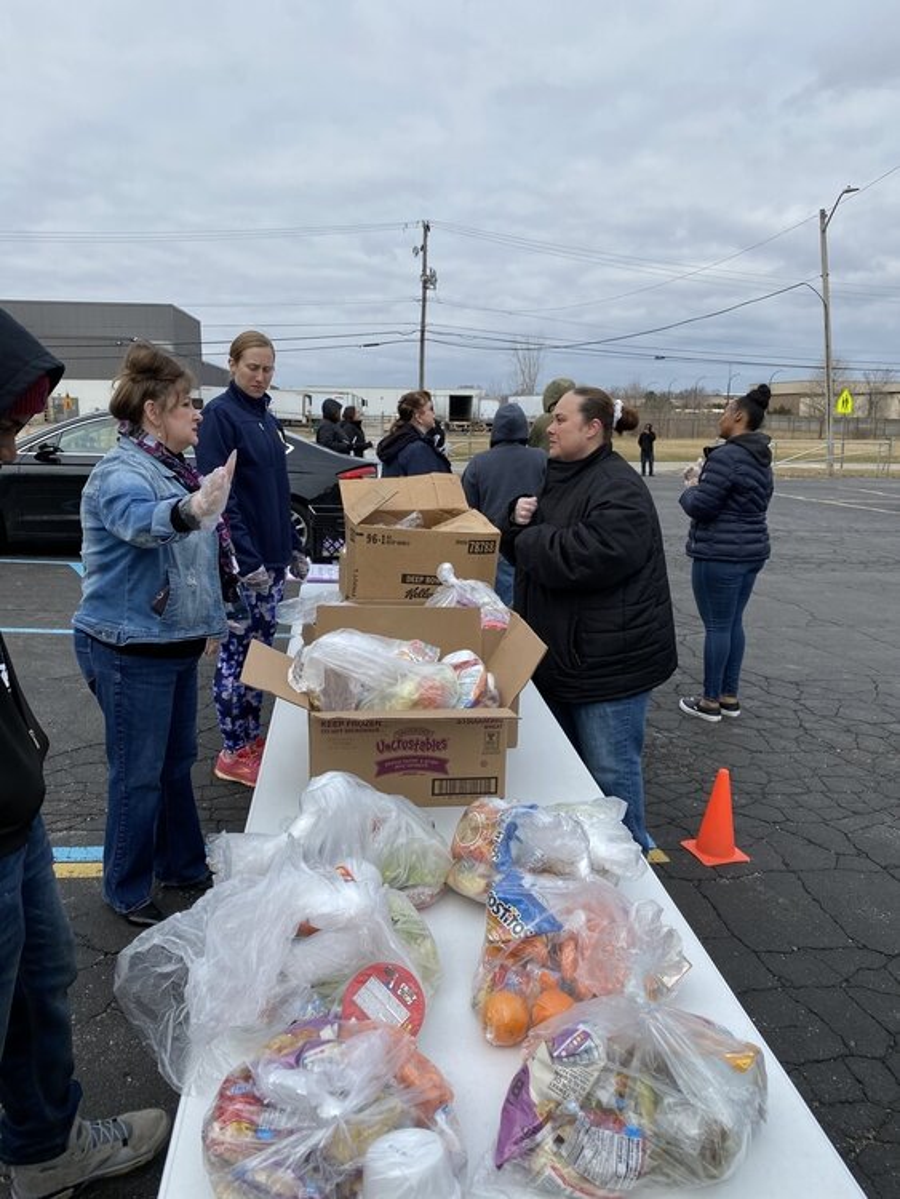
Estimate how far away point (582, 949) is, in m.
1.356
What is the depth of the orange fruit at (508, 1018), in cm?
126.4
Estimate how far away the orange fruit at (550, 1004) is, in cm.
126.7
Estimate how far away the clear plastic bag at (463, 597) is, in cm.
270.9
